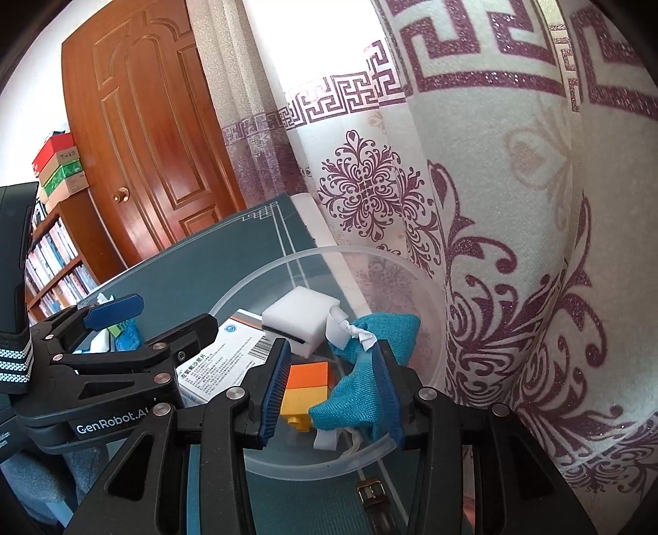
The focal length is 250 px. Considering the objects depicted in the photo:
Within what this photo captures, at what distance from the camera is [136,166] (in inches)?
30.30

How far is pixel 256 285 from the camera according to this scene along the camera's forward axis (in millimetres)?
271

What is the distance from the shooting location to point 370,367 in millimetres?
144

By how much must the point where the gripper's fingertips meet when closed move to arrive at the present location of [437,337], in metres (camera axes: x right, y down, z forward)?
(0.074, 0.004, 0.033)

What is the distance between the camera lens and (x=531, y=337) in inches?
2.35

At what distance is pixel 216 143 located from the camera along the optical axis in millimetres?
846

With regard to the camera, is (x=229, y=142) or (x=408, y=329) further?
(x=229, y=142)

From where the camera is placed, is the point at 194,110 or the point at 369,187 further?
the point at 194,110

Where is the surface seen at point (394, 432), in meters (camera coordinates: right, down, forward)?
(0.022, 0.052, 0.072)

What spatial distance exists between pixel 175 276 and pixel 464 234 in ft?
1.560

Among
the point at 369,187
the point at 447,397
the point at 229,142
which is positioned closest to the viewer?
the point at 447,397

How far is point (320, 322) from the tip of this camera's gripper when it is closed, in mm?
56

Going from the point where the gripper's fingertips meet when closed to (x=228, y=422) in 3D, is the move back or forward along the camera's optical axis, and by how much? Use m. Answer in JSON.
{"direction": "back", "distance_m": 0.067}

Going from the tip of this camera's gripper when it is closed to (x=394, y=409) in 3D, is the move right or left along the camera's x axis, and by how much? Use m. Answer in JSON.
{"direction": "right", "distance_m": 0.021}

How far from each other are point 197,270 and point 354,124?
34.0 cm

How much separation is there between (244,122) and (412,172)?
0.499 meters

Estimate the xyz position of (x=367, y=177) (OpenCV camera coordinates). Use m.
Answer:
(0.046, -0.122, 0.285)

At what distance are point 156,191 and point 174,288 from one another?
0.790 m

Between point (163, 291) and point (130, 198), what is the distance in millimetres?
839

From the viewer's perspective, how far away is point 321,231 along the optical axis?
0.389 meters

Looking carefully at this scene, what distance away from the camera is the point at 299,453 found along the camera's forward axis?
146mm

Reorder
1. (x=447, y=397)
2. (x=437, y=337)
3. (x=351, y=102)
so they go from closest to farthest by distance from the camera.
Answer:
(x=447, y=397) < (x=437, y=337) < (x=351, y=102)

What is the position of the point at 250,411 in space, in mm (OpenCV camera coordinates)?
(-26, 43, 71)

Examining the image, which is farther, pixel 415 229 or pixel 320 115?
pixel 320 115

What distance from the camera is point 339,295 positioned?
264mm

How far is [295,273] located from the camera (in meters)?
0.284

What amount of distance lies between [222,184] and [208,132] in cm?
23.9
